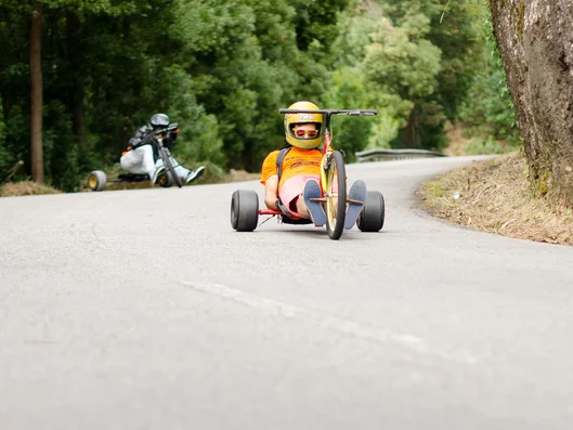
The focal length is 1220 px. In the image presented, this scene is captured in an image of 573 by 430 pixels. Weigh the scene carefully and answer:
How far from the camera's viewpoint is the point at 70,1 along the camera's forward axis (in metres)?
26.2

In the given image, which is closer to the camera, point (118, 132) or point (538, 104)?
point (538, 104)

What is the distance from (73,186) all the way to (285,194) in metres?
20.0

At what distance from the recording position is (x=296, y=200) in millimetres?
12455

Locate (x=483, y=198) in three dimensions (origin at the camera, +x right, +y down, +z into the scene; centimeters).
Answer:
(262, -22, 1623)

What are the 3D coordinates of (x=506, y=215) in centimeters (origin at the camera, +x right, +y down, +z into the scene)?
(255, 0, 1412)

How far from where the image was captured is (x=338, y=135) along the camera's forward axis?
61.6 m

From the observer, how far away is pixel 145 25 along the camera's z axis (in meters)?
33.9

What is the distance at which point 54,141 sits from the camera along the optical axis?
106 feet

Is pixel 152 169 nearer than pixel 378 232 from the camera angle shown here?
No

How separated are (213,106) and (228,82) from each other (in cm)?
115

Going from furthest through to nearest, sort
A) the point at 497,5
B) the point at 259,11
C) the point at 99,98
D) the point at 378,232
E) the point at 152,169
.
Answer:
1. the point at 259,11
2. the point at 99,98
3. the point at 152,169
4. the point at 497,5
5. the point at 378,232

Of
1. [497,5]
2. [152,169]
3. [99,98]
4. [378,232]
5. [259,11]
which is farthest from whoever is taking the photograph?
[259,11]

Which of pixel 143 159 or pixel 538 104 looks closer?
pixel 538 104

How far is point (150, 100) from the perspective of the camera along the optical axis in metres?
35.3

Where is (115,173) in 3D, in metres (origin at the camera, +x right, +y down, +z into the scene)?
(-4.59, -1.10, 32.58)

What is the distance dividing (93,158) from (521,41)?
1976 centimetres

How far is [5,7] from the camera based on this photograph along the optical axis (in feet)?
91.0

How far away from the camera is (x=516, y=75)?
15111 mm

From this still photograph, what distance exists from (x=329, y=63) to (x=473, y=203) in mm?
42467

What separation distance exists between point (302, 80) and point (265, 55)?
373 cm

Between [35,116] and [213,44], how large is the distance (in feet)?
35.5

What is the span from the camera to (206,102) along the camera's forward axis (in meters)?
44.9
